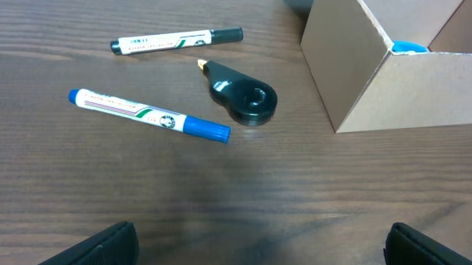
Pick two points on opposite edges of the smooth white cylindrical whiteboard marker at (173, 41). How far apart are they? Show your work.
Physical size ≈ 13.9 cm
Edge pixels: (110, 47), (242, 35)
Size in pixels = √((242 − 110)² + (47 − 35)²) = 133 px
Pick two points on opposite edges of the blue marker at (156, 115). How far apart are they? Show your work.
Physical size ≈ 13.9 cm
Edge pixels: (69, 94), (228, 134)
Size in pixels = √((228 − 69)² + (134 − 94)²) = 164 px
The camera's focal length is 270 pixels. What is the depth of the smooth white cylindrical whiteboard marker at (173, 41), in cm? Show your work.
Distance from the camera = focal length × physical size / size in pixels = 270 × 13.9 / 133 = 28.2 cm
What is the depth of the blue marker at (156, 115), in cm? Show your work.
Distance from the camera = focal length × physical size / size in pixels = 270 × 13.9 / 164 = 22.9 cm
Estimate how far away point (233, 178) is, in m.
0.221
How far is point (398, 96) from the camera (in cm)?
21.9
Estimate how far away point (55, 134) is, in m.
0.219
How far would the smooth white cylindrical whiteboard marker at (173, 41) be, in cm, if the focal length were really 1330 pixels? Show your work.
Distance from the camera = focal length × physical size / size in pixels = 1330 × 13.9 / 133 = 139.0 cm
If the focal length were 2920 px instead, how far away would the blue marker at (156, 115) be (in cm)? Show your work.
Distance from the camera = focal length × physical size / size in pixels = 2920 × 13.9 / 164 = 247.5 cm
